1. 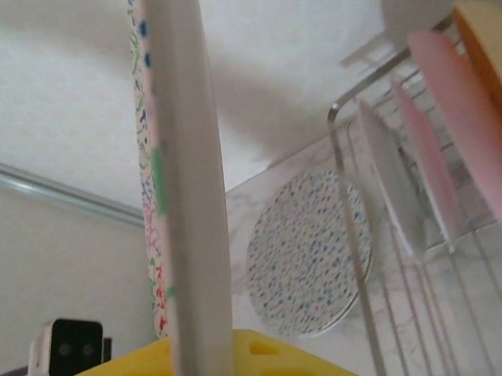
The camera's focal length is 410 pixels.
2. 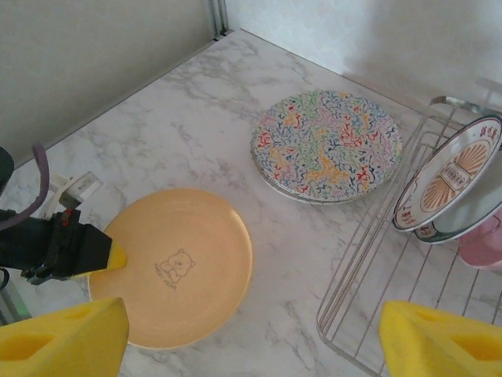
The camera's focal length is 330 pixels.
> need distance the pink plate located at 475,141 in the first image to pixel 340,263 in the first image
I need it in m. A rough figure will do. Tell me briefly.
~0.30 m
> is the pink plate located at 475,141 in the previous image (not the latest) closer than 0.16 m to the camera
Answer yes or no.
no
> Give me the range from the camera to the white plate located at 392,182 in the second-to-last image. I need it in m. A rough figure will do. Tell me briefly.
Close to 0.37 m.
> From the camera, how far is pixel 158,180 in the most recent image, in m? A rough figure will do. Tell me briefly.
Its depth is about 0.58 m.
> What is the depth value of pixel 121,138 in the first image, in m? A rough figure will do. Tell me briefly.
Roughly 0.71 m from the viewpoint.
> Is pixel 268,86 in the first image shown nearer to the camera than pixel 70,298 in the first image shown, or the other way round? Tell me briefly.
Pixel 268,86 in the first image shown sits closer.
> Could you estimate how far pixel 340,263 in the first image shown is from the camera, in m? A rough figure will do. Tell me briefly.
0.56 m or so.
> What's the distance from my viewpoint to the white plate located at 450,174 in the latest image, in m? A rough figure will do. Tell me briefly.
That's 0.42 m.
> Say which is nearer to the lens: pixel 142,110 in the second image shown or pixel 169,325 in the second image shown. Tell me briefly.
Closer: pixel 169,325 in the second image shown
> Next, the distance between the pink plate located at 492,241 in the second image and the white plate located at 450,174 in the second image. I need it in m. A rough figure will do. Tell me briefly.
Best guess: 0.09 m.
